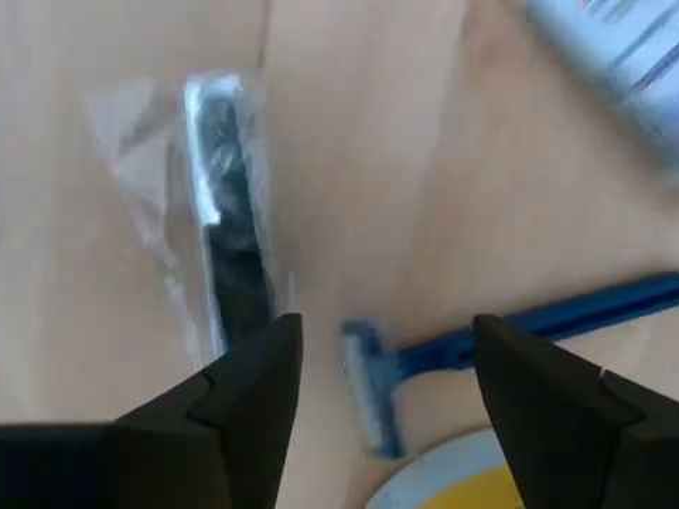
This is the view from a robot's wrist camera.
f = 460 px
To drag a selection box from the center of the blue razor at (600, 307) to the center of the white tube at (664, 85) in top-origin pixel coordinates, would the y displacement be positive or negative?
=> negative
To reach the blue razor at (600, 307) from the image centre, should the gripper move towards or away from the image's right edge?
=> towards
If the picture were mirrored top-to-bottom, would the blue razor at (600, 307) then sit nearer the top edge than the white tube at (664, 85)?
=> yes
